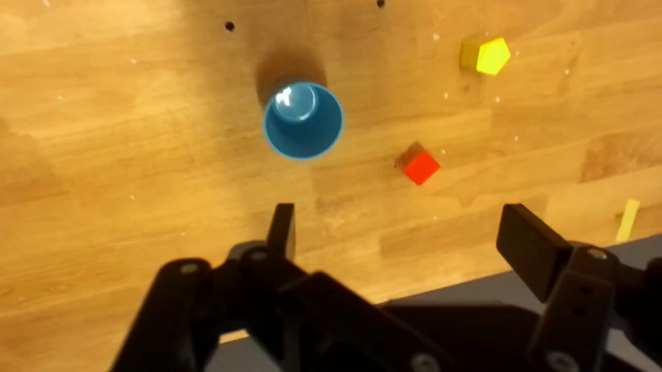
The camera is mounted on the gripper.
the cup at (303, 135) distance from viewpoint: 44.0 centimeters
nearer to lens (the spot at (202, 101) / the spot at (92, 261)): the spot at (202, 101)
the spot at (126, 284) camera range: 52.1 centimeters
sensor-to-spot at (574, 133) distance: 54.7 centimeters
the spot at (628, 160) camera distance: 59.0 centimeters
